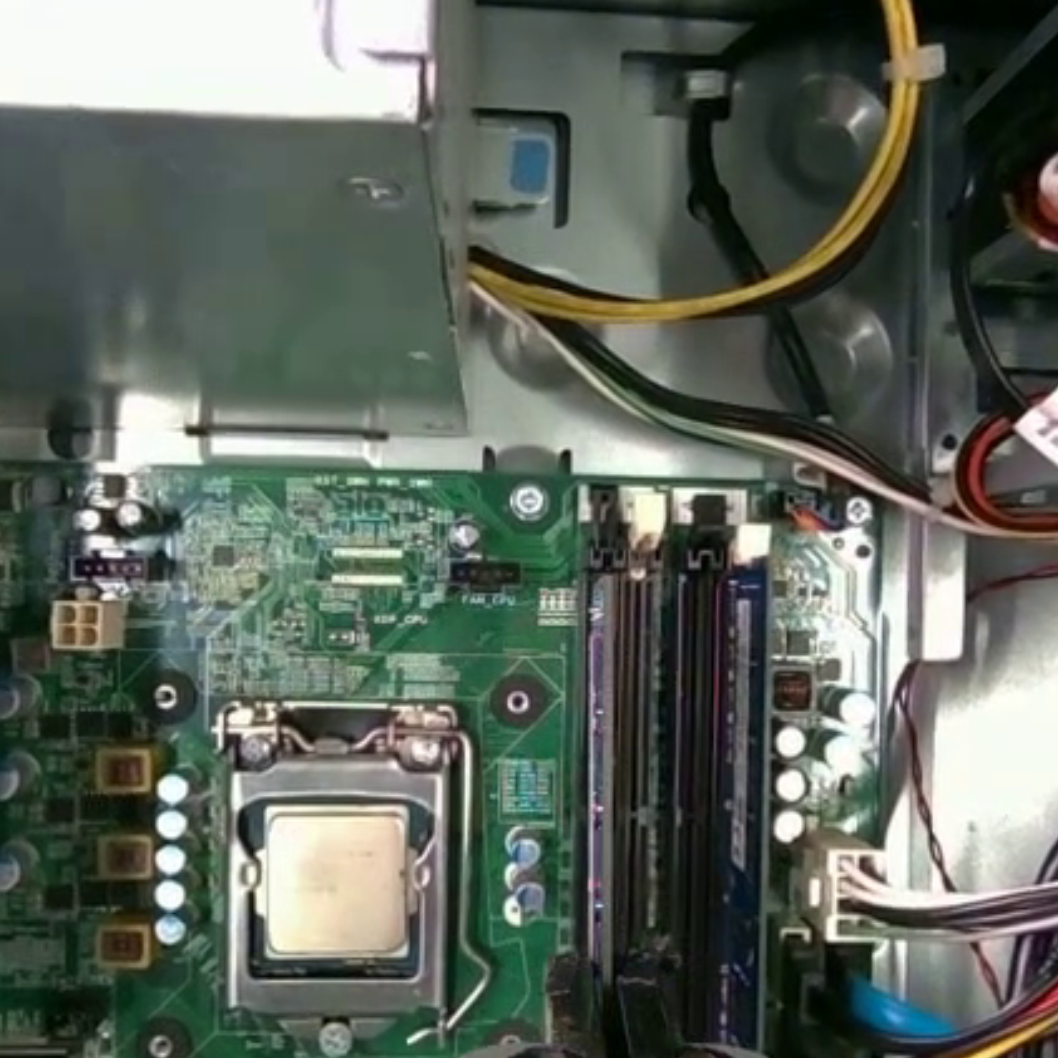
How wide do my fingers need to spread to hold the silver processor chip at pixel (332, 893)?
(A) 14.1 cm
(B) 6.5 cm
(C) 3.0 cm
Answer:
(C) 3.0 cm
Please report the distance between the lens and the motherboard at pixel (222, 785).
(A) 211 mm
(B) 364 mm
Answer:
(A) 211 mm
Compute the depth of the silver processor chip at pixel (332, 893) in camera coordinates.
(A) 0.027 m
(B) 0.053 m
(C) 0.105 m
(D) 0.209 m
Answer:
(D) 0.209 m
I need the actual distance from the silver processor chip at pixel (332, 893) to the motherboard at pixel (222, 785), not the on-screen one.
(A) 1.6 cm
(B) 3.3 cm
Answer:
(B) 3.3 cm
